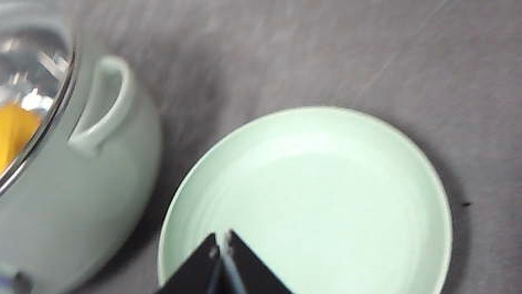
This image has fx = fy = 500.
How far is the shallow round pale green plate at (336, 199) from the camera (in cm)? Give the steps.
Real span ≈ 19.5 cm
Opposite edges: (187, 175), (449, 254)
Span in the image = √((449 - 187)² + (254 - 175)²) = 274 px
Distance from the camera = focal length × real span / span in the image = 500 × 19.5 / 274 = 35.6 cm
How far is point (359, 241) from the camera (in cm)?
33.2
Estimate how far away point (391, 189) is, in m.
0.338
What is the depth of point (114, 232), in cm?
37.4
